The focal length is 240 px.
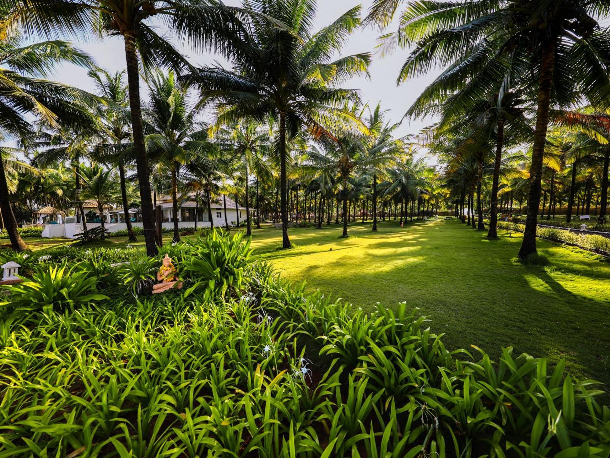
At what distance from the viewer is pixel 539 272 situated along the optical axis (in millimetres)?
6294

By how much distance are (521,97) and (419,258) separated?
1048cm

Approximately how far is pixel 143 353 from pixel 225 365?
799mm

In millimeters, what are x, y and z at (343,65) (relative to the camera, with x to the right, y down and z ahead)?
(1563, -6645, 9712)

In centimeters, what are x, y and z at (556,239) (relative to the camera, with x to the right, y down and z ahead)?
(1102, 48, 1034)

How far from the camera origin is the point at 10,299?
390 cm

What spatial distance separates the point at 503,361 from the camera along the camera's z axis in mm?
1932

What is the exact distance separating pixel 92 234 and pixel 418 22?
2297cm

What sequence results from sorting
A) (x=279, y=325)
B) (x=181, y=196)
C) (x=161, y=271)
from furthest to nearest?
(x=181, y=196), (x=161, y=271), (x=279, y=325)

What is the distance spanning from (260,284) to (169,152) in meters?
11.7

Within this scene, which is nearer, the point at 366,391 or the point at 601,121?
the point at 366,391

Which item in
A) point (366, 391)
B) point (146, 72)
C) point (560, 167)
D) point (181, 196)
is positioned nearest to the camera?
point (366, 391)

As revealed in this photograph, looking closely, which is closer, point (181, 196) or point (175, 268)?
point (175, 268)

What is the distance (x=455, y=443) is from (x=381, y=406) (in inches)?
26.6

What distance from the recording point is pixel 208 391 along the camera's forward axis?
90.9 inches

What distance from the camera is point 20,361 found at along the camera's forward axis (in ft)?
8.23

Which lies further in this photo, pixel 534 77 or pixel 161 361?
pixel 534 77

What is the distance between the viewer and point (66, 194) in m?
22.0

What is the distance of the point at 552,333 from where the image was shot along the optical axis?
11.0 ft

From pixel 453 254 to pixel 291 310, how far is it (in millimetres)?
8234

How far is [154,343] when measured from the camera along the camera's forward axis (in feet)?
8.40

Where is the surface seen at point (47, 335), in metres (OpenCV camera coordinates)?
(-3.16, 1.31, 2.95)

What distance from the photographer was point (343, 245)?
43.3 ft
